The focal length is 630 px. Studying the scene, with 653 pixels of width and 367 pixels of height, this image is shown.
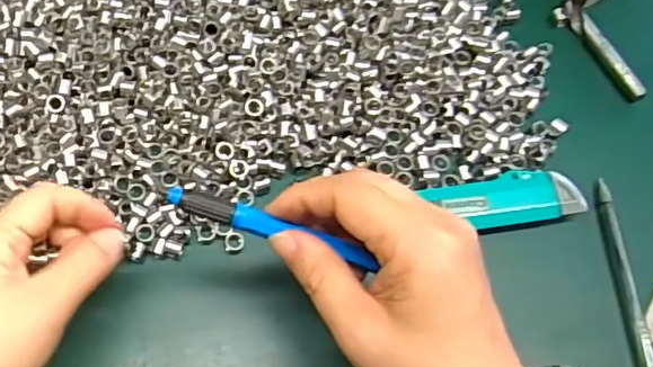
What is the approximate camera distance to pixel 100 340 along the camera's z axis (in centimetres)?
31.2

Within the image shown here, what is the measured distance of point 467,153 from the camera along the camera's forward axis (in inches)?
15.06

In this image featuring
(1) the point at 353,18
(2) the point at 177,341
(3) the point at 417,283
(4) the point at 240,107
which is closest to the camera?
(3) the point at 417,283

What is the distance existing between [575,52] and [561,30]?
1.8 cm

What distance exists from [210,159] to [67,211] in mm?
95

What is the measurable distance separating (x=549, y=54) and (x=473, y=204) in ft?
0.420

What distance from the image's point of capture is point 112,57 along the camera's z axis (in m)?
0.355

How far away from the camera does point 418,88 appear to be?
0.390m

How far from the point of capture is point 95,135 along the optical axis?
13.50 inches

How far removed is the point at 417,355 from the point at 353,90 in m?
0.190

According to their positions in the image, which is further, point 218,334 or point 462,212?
point 462,212

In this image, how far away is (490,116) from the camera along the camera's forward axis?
1.288 feet

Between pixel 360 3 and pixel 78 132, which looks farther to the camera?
pixel 360 3

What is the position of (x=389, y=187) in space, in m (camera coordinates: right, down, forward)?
(0.023, 0.001, 0.252)

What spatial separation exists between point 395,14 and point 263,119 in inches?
4.53

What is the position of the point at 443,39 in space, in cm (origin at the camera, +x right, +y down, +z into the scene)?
(7.2, -9.1, 41.3)

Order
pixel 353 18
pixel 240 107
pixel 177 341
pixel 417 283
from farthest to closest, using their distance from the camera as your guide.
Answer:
pixel 353 18
pixel 240 107
pixel 177 341
pixel 417 283

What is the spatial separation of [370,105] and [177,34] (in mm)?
125

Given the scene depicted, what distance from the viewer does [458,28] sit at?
418mm

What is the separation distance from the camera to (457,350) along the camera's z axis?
23.0 centimetres

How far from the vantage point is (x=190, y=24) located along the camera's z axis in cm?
37.8

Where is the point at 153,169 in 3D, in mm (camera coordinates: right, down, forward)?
(-99, -8, 348)
